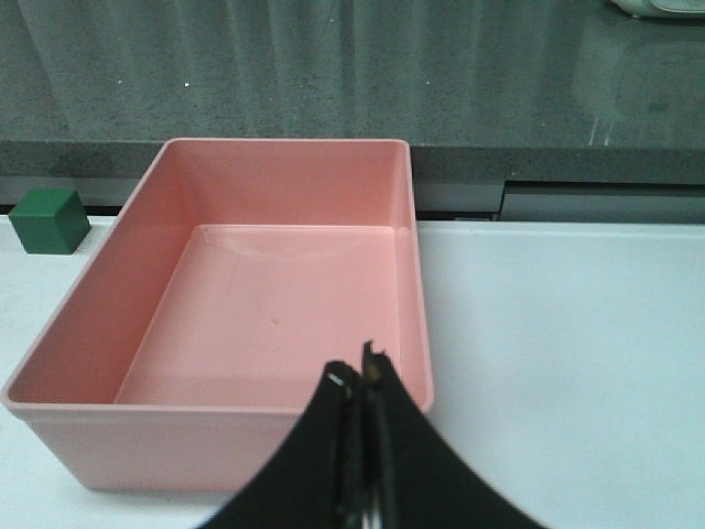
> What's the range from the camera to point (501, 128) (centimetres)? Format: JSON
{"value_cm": 57.5}
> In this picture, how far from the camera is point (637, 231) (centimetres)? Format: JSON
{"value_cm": 58.5}
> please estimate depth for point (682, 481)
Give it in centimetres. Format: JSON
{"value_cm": 36.8}
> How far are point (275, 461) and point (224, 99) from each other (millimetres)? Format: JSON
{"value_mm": 616}
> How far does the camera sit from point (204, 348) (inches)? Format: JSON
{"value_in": 18.1}
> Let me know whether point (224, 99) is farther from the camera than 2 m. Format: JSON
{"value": false}
